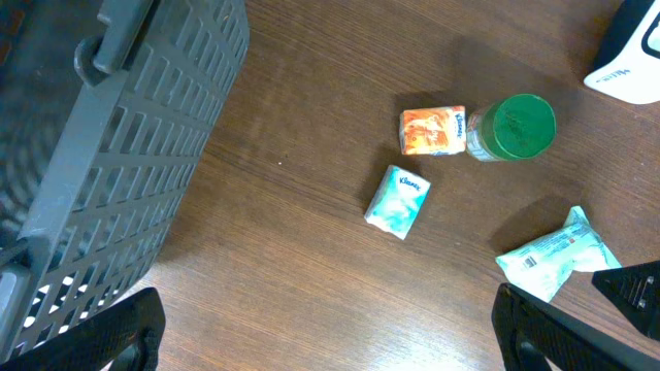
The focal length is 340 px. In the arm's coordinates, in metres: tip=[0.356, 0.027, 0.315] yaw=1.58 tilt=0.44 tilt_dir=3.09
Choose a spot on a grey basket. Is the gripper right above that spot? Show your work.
Grey basket: pixel (108, 192)
Going straight down, the gripper lands at: (322, 209)
Gap right in the image ≈ -0.137 m
Gap up in the image ≈ 0.027 m
Image right, in the arm's axes = (cos(yaw), sin(yaw)) = (cos(1.58), sin(1.58)) = (-0.009, 1.000)
Image up, in the arm's axes = (-sin(yaw), cos(yaw)) = (-1.000, -0.009)
Move = gap right × image right + gap up × image up = -0.137 × (-0.009, 1.000) + 0.027 × (-1.000, -0.009) = (-0.026, -0.137) m
New position = tip + move = (0.356, 0.027) + (-0.026, -0.137) = (0.330, -0.110) m
Distance to move = √((-0.026)² + (-0.137)²) = 0.139 m
Lined up (within 0.02 m)? 0.139 ≥ 0.02, so no
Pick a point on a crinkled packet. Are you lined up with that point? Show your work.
Crinkled packet: pixel (397, 201)
Going straight down, the gripper lands at: (322, 209)
Gap right in the image ≈ 0.087 m
Gap up in the image ≈ 0.013 m
Image right, in the arm's axes = (cos(yaw), sin(yaw)) = (cos(1.58), sin(1.58)) = (-0.009, 1.000)
Image up, in the arm's axes = (-sin(yaw), cos(yaw)) = (-1.000, -0.009)
Move = gap right × image right + gap up × image up = 0.087 × (-0.009, 1.000) + 0.013 × (-1.000, -0.009) = (-0.014, 0.087) m
New position = tip + move = (0.356, 0.027) + (-0.014, 0.087) = (0.342, 0.114) m
Distance to move = √((-0.014)² + 0.087²) = 0.088 m
Lined up (within 0.02 m)? 0.088 ≥ 0.02, so no
